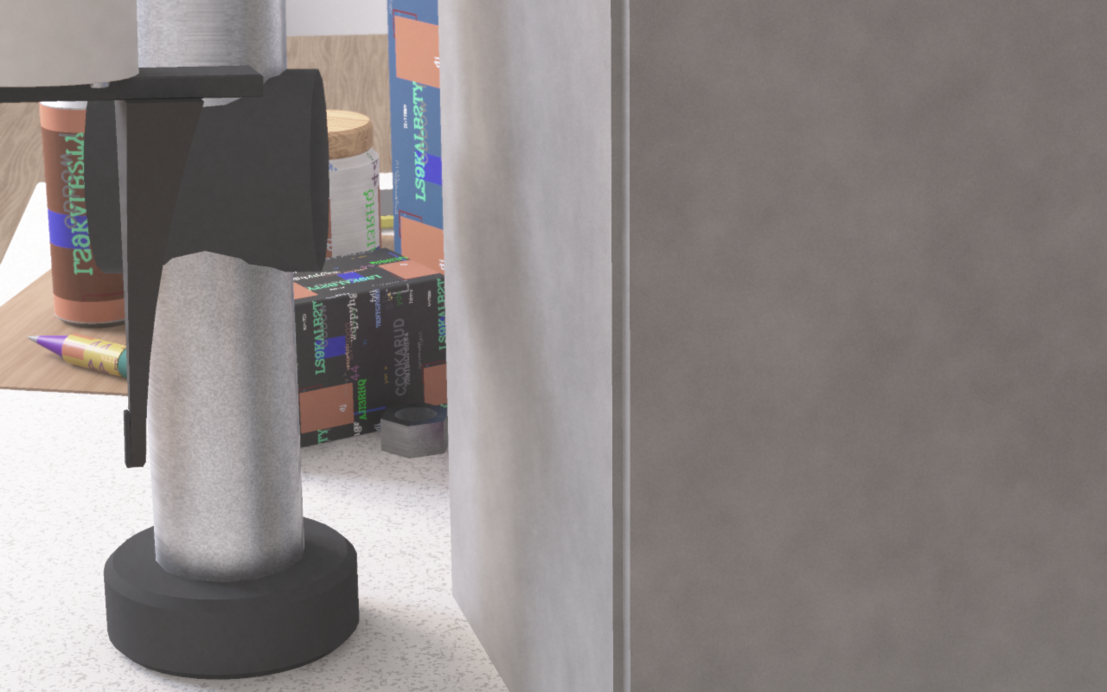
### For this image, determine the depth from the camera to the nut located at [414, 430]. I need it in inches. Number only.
51.4

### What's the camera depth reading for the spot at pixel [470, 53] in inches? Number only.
40.1

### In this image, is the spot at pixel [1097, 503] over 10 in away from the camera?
Yes

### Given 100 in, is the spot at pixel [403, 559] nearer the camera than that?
Yes

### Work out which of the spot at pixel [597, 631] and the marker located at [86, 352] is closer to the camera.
spot at pixel [597, 631]

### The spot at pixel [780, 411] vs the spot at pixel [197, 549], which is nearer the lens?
spot at pixel [780, 411]

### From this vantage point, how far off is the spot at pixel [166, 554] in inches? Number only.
42.5

